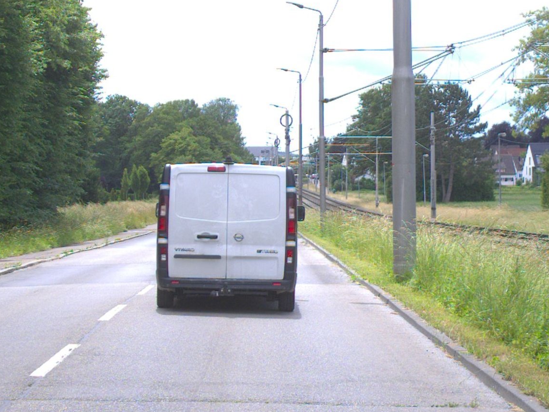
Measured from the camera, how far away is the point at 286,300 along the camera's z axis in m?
21.1

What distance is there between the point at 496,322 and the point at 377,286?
11355 millimetres

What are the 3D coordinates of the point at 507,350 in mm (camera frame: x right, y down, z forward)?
(2227, 1378, 15746)

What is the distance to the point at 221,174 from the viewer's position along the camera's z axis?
812 inches

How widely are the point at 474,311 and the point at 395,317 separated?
73.4 inches

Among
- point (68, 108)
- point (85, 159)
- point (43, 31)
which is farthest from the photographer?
point (85, 159)

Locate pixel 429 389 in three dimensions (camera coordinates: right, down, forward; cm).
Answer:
(128, 150, 1352)

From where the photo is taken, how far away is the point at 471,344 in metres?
17.0

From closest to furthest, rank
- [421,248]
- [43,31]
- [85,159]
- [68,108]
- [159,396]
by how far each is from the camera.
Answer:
[159,396] < [421,248] < [43,31] < [68,108] < [85,159]

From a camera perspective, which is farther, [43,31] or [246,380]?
[43,31]

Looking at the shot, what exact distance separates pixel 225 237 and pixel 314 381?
22.8 ft

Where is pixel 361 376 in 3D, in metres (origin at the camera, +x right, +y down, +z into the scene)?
(0.76, 1.47, 14.25)

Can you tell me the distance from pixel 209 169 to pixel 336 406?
29.0ft

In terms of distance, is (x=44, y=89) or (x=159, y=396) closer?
(x=159, y=396)

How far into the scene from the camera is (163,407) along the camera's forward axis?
38.8ft

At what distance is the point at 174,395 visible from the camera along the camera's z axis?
490 inches

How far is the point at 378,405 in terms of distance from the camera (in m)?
12.3

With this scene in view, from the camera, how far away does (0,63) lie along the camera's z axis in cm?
5401

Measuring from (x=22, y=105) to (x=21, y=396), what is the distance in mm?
44211

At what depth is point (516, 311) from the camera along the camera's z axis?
16596 millimetres

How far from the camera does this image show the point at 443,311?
2128 cm

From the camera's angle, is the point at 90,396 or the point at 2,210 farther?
the point at 2,210

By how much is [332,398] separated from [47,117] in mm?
50797
